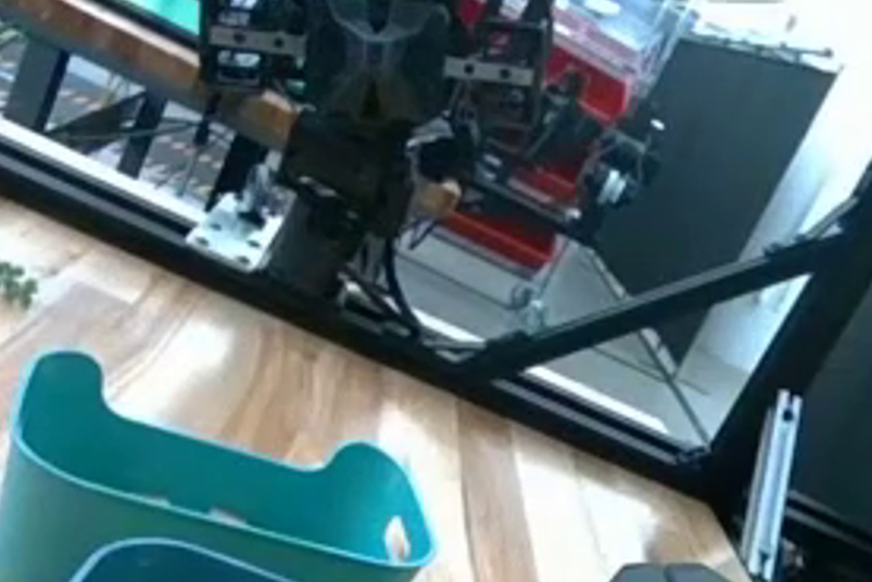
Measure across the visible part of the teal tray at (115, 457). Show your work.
Real size ≈ 14.9 cm
Edges: (4, 480), (409, 480)
Apparent size = 409 − 4 = 405 px
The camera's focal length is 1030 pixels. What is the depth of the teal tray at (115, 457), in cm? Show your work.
Depth = focal length × real size / apparent size = 1030 × 14.9 / 405 = 37.9 cm
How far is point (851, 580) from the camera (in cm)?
87.7
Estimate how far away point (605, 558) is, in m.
0.64
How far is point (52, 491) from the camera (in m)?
0.33
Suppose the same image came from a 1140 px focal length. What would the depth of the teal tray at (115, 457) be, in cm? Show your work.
Depth = focal length × real size / apparent size = 1140 × 14.9 / 405 = 41.9 cm
